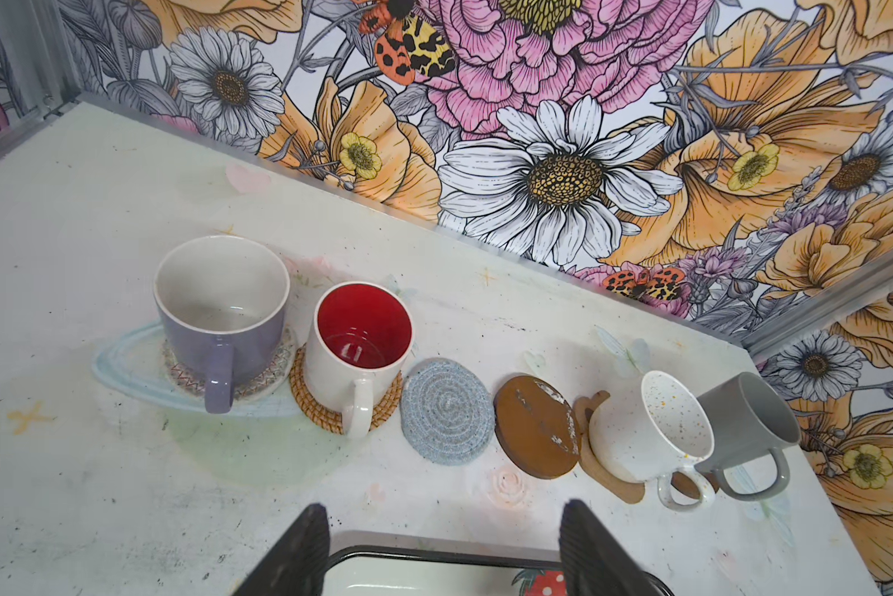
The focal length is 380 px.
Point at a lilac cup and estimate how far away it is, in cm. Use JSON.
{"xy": [220, 277], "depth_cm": 32.0}
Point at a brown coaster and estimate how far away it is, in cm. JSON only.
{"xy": [328, 419], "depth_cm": 33.8}
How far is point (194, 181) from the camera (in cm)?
43.8
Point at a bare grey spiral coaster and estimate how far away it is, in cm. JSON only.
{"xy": [447, 410], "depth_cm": 39.0}
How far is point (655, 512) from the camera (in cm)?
43.2
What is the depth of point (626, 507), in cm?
42.0
